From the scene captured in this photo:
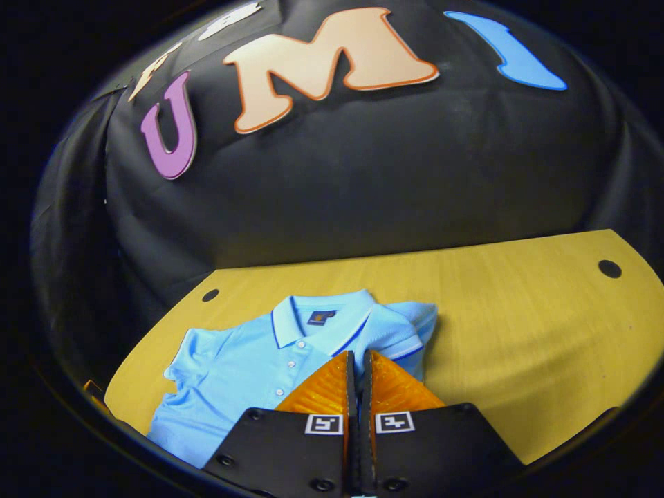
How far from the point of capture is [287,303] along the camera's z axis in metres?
0.356

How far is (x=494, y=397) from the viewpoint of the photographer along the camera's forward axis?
0.392ft

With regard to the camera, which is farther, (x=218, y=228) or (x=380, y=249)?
(x=218, y=228)

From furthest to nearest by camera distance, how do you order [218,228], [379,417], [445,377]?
[218,228]
[445,377]
[379,417]

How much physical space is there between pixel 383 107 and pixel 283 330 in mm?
414

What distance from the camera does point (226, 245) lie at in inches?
20.22

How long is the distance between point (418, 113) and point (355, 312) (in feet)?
1.168

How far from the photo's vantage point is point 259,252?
50.4cm

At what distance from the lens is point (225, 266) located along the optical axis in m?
0.569

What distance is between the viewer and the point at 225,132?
1.143 feet

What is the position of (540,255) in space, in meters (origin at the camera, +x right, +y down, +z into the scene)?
(0.361, 0.010, 0.257)

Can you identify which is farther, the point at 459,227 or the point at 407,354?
the point at 459,227

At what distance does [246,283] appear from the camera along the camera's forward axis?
0.482 meters

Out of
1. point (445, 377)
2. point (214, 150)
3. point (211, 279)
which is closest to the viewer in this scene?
point (445, 377)

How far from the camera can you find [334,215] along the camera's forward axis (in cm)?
40.1

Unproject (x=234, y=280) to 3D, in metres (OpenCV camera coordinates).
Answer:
(-0.246, 0.087, 0.514)

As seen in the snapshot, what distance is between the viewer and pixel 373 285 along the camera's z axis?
354 millimetres

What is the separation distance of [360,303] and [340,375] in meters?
0.211

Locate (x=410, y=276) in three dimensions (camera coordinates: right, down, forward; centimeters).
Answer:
(12.7, 5.1, 34.2)

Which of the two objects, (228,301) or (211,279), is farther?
(211,279)

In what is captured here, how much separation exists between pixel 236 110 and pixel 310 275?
414 millimetres

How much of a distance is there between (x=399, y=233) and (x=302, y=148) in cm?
24.5

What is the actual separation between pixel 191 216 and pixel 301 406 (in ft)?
1.846
